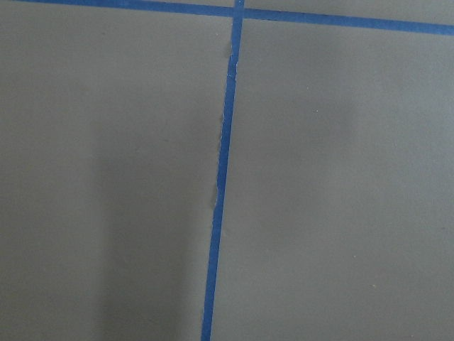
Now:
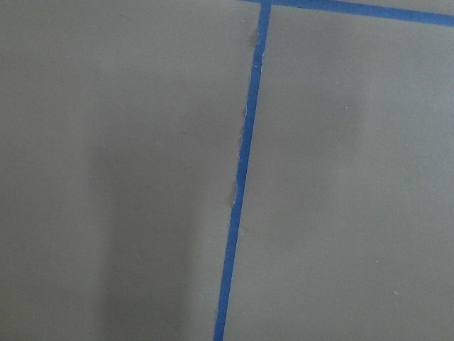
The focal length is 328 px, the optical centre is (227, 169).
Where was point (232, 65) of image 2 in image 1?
[208, 75]
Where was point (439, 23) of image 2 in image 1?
[399, 29]
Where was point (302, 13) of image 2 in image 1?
[271, 25]
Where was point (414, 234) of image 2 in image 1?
[388, 229]
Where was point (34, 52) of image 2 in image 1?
[23, 70]
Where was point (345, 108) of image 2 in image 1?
[316, 111]
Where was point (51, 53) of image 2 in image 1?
[39, 71]
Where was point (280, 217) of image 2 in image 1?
[260, 217]
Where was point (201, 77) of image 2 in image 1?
[180, 87]
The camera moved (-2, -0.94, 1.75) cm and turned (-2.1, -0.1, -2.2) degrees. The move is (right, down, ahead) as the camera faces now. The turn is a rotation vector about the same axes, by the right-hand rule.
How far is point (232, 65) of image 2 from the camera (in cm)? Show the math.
Match in image 1: (208, 75)
Lens distortion: small
Without the rotation = (208, 75) rotated by (2.1, 0.1, 2.2) degrees = (212, 61)
Parallax in x = 212 - 232 = -20 px
Pixels from centre = 212 - 227 = -15 px
Depth = (focal length × move right - pixels from centre × move ahead) / parallax = (328 × (-2) - (-15) × 1.75) / (-20) = (-656 - (-26.25)) / (-20) = -629.75 / (-20) = 31.5 cm
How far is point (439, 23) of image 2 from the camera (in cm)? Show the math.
Match in image 1: (399, 29)
Lens distortion: small
Without the rotation = (399, 29) rotated by (2.1, 0.1, 2.2) degrees = (408, 21)
Parallax in x = 408 - 439 = -31 px
Pixels from centre = 408 - 227 = 181 px
Depth = (focal length × move right - pixels from centre × move ahead) / parallax = (328 × (-2) - 181 × 1.75) / (-31) = (-656 - 316.75) / (-31) = -972.75 / (-31) = 31.4 cm
